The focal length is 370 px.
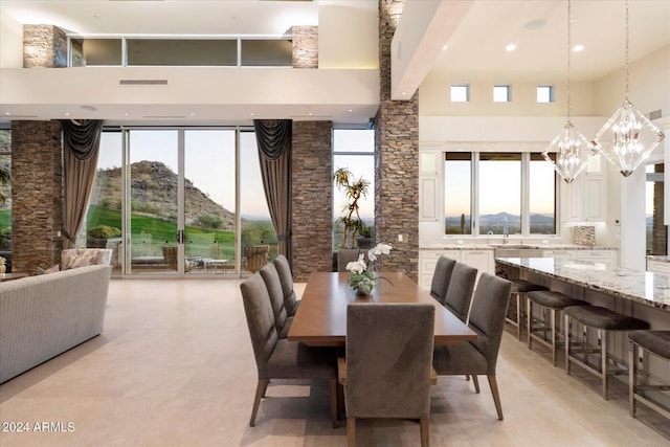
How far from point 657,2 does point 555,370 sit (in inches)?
182

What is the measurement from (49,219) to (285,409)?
7.27m

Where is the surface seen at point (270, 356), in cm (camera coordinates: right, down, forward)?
(-41, 85, 237)

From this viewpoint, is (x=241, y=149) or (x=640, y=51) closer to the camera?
(x=640, y=51)

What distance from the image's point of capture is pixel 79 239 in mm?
7672

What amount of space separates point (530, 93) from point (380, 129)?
3.14 m

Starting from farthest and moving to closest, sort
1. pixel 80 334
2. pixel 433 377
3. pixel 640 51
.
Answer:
pixel 640 51 → pixel 80 334 → pixel 433 377

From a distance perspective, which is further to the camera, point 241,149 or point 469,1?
point 241,149

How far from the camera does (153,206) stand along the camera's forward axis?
784cm

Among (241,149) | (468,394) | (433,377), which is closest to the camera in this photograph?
(433,377)

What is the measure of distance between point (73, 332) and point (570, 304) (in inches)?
189

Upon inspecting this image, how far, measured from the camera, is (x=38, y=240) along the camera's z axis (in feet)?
24.0

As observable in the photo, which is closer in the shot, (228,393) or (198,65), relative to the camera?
(228,393)

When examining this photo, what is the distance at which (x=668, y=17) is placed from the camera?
4.78 meters

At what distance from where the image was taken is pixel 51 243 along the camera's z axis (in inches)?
288

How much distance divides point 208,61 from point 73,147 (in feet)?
11.4

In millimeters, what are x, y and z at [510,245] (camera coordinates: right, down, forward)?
(2948, 370, 6203)

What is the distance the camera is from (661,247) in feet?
20.4

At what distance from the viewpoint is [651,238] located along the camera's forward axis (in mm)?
6281

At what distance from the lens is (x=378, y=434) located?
2258 millimetres

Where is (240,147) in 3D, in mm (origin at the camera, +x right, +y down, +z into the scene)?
(-2011, -1622, 7832)

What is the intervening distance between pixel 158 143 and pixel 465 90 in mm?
6325

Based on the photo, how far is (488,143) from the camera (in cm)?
656
